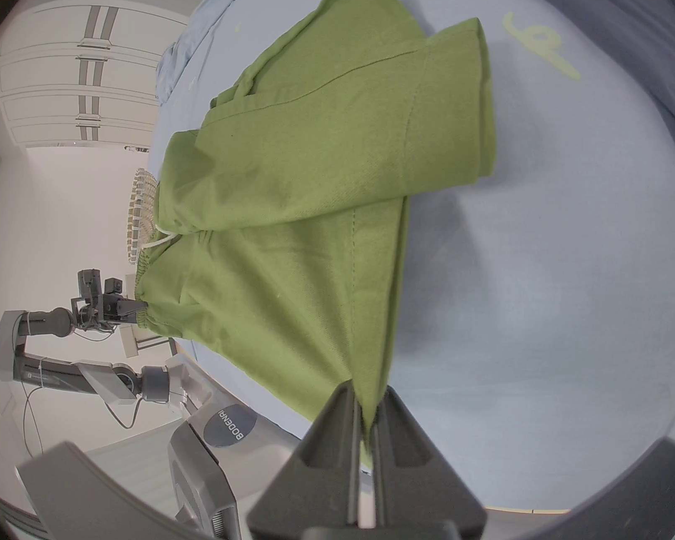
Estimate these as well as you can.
[request] How far is the point at x=264, y=158 to the point at x=498, y=119 (centimetres)? A rough figure will do.
[reply] around 13 cm
[request] how far away is the point at x=482, y=374 from the camera in this shot
Answer in centimetres. A rough figure will do.
[reply] around 7 cm
[request] How much distance separates the camera from the point at x=448, y=291 (centimetres)? A rough figure will do.
[reply] around 8 cm
